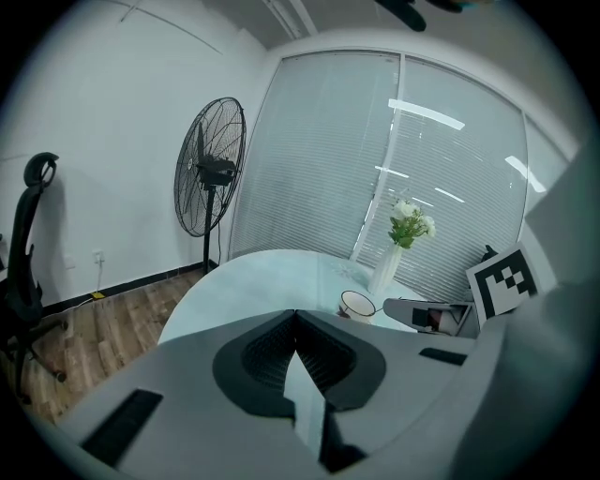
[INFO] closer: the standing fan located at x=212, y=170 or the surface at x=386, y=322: surface at x=386, y=322
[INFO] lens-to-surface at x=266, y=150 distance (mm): 1032
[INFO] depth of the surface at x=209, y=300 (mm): 269
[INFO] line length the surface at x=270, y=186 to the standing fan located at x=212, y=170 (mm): 488
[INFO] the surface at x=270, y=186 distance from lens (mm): 1065
